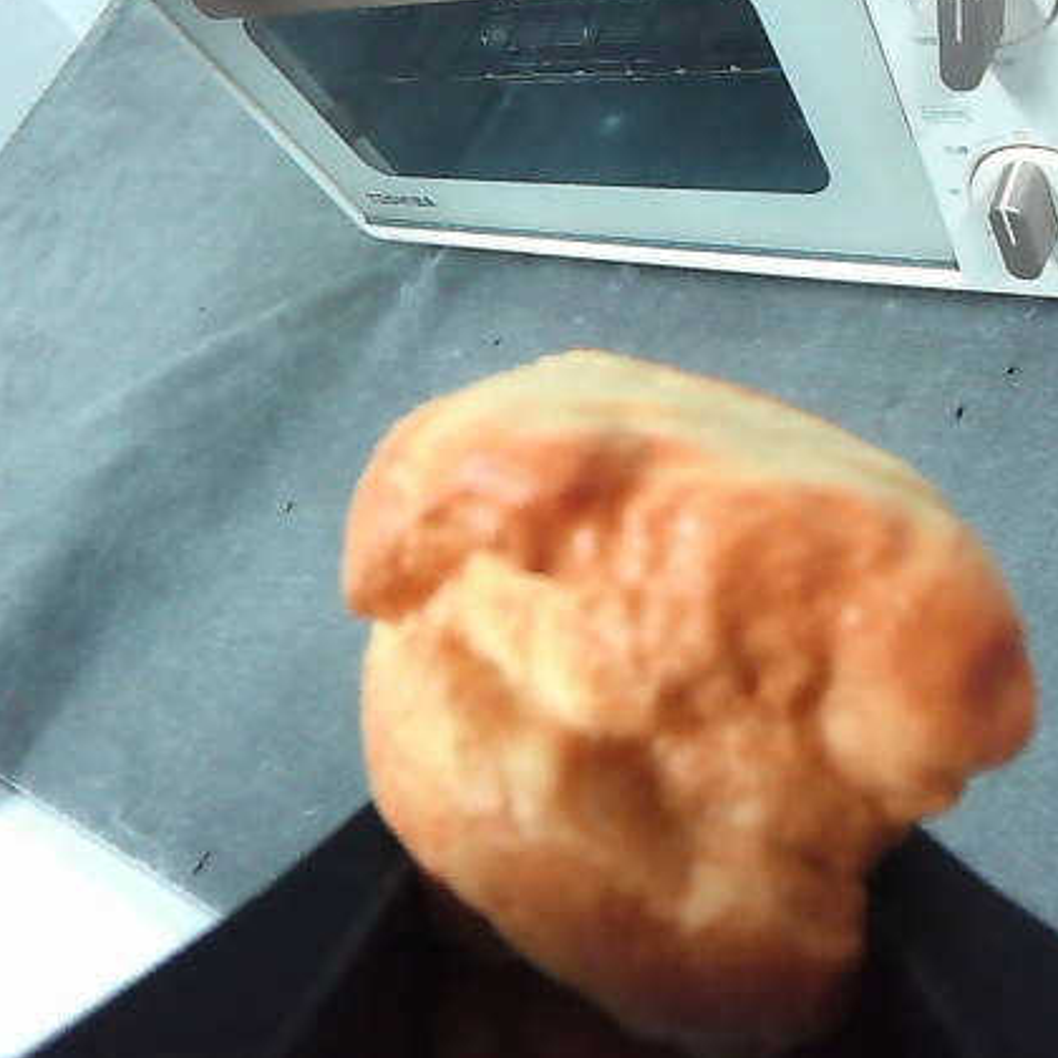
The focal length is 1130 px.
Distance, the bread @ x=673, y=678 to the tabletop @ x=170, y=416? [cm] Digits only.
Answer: 57.7
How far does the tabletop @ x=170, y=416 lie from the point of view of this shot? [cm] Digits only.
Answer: 59.9
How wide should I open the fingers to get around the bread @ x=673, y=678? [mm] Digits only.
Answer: 48
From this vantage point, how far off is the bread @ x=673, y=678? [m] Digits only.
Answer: 0.076
